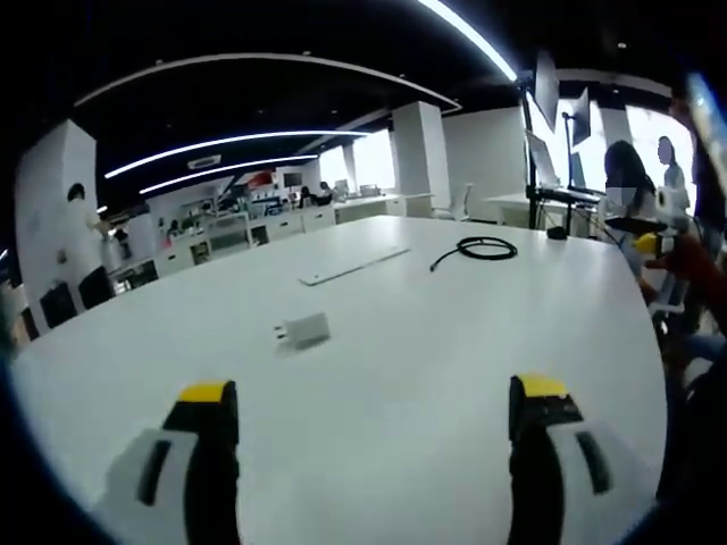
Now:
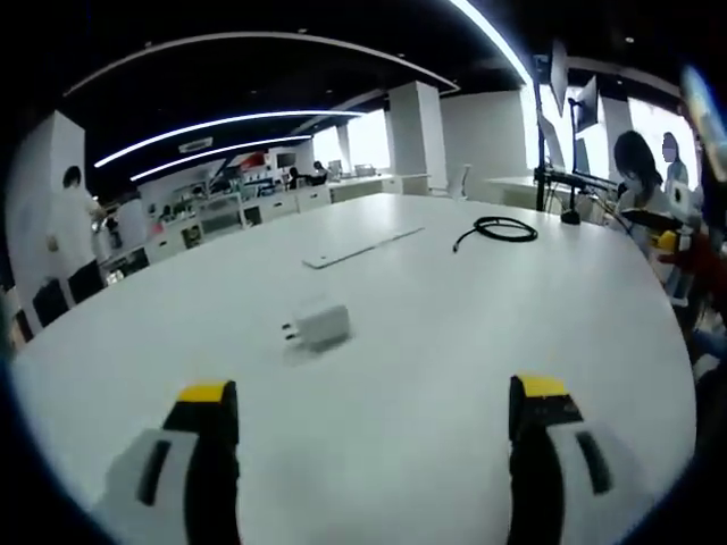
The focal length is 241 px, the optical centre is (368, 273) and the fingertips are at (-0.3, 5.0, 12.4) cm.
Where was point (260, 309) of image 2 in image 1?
[257, 320]
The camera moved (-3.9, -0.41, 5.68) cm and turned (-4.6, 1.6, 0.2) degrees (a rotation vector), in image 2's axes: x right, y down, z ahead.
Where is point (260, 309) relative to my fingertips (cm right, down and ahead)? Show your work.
In image 1: (257, 320)
Lens distortion: too large to triangulate
Depth by eye ≈ 28.8 cm
Right of the camera ≈ -14.1 cm
Down from the camera ≈ 4.7 cm
Offset = (right, down, depth) - fingertips = (-14.1, 4.7, 28.8) - (-0.3, 5.0, 12.4) = (-13.8, -0.3, 16.4) cm
Between the fingers? no
